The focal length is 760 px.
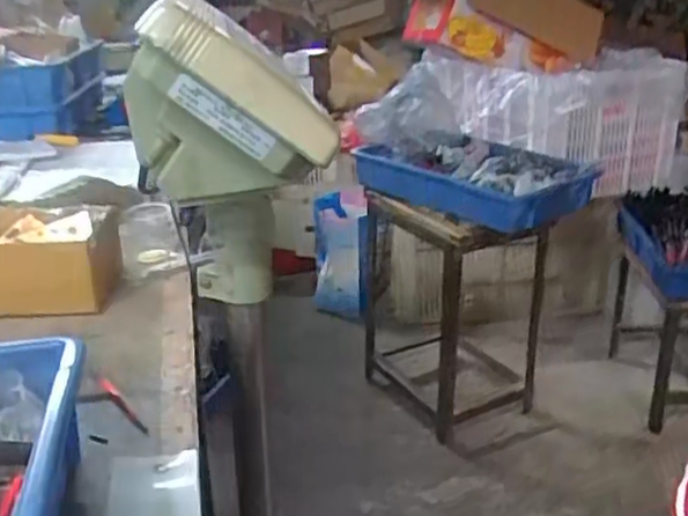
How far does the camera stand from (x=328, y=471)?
1407 mm

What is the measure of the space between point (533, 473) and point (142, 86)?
45.85 inches

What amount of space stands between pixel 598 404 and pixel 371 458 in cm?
53.0

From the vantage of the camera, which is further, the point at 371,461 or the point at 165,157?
the point at 371,461

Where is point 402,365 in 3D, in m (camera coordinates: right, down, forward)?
(0.139, 0.252, 1.799)

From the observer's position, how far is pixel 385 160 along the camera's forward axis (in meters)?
1.538

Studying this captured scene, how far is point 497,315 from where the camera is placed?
6.523 feet

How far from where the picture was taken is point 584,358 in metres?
1.760

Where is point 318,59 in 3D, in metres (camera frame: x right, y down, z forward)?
(-0.094, -0.729, 2.780)

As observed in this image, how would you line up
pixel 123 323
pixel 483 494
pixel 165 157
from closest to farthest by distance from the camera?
pixel 165 157
pixel 123 323
pixel 483 494

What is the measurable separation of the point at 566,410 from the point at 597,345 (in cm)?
22.1

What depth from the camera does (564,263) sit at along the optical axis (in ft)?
6.356

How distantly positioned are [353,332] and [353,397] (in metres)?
0.278

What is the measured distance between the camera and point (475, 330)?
1912mm

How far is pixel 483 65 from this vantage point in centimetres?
182.1

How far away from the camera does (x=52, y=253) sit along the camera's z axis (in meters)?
0.647

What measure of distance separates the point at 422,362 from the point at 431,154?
54.0 centimetres

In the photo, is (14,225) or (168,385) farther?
(14,225)

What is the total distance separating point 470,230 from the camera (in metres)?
1.318

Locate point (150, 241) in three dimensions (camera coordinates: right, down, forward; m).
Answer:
(-0.215, -0.019, 0.845)

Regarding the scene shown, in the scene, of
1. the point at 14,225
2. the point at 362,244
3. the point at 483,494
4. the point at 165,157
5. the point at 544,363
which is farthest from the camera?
the point at 362,244

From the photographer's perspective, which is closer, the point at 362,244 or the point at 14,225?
the point at 14,225

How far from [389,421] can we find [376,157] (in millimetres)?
554
